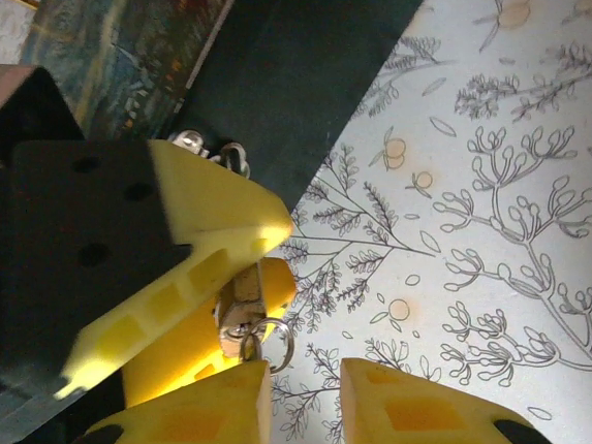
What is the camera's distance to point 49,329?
0.228 feet

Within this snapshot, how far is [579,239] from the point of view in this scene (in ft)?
0.432

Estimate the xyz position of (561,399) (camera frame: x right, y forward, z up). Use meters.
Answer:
(0.087, 0.129, -0.058)

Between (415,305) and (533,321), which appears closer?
(533,321)

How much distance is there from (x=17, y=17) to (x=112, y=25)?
523 mm

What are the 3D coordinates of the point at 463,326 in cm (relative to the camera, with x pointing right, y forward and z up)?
(6.3, 15.1, -4.0)

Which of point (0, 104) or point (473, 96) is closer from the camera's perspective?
point (0, 104)

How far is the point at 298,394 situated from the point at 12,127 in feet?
0.524

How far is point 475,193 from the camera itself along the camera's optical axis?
0.506 ft

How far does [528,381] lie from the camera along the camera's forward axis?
5.33 inches

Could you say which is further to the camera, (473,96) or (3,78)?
(473,96)

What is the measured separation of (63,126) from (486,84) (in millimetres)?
166

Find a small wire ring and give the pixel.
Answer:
[278,342]

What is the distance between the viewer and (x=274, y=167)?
17.6cm

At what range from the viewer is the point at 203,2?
0.436 feet

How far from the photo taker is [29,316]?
0.230 ft

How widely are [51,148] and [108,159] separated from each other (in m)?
0.017

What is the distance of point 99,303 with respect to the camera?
74 millimetres
